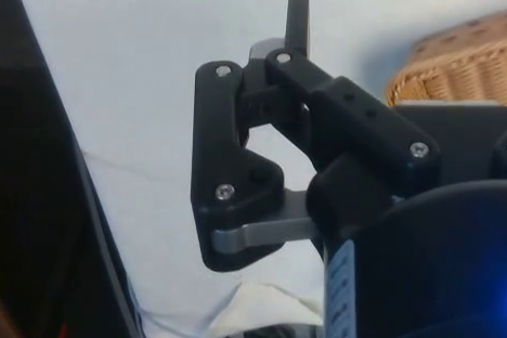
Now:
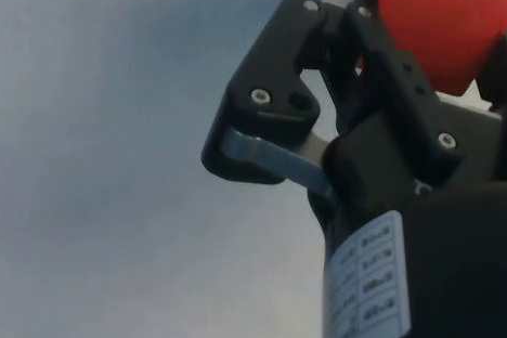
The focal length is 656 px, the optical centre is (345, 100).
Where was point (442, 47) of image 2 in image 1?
out of view
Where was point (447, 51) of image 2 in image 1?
out of view
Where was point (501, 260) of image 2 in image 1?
on the gripper
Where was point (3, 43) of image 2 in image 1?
out of view
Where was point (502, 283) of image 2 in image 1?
on the gripper
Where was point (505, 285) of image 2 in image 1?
on the gripper
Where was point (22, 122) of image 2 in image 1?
out of view
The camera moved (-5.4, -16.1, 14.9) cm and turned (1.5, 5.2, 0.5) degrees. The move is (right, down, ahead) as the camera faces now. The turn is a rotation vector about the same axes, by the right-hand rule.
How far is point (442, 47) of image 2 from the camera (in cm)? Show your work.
Match in image 1: out of view, so can't triangulate
Depth by eye ≈ 22.8 cm
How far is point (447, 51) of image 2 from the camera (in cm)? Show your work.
Match in image 1: out of view, so can't triangulate
Depth by eye ≈ 23.0 cm
